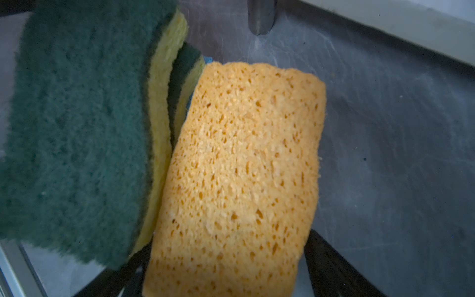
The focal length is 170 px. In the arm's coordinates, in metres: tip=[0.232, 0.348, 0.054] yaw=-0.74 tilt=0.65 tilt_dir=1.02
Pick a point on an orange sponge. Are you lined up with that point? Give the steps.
Orange sponge: pixel (244, 159)
Going straight down, the gripper lands at: (230, 238)
Gap right in the image ≈ 0.010 m
Gap up in the image ≈ 0.041 m
Image right, in the arm's axes = (cos(yaw), sin(yaw)) = (cos(-0.74), sin(-0.74)) = (0.738, -0.674)
Image up, in the arm's axes = (-sin(yaw), cos(yaw)) = (0.674, 0.738)
Move = gap right × image right + gap up × image up = 0.010 × (0.738, -0.674) + 0.041 × (0.674, 0.738) = (0.035, 0.024) m
Goal = tip + move = (0.232, 0.348) + (0.035, 0.024) = (0.267, 0.372) m
Distance to move = √(0.035² + 0.024²) = 0.042 m
Lined up (within 0.02 m)? 0.042 ≥ 0.02, so no
